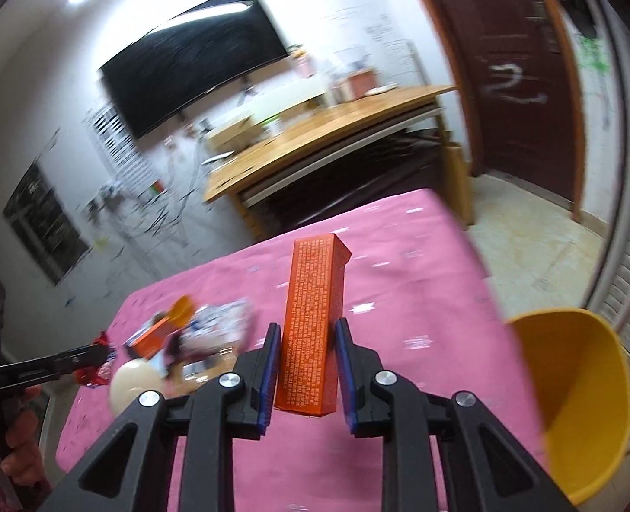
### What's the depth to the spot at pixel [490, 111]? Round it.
120 cm

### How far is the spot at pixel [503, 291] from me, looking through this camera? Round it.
91 cm

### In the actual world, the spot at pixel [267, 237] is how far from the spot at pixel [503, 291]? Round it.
101 cm

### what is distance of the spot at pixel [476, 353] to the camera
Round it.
14 cm

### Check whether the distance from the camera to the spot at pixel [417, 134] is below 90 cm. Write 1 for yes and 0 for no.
0

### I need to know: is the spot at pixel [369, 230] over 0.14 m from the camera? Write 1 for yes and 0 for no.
1

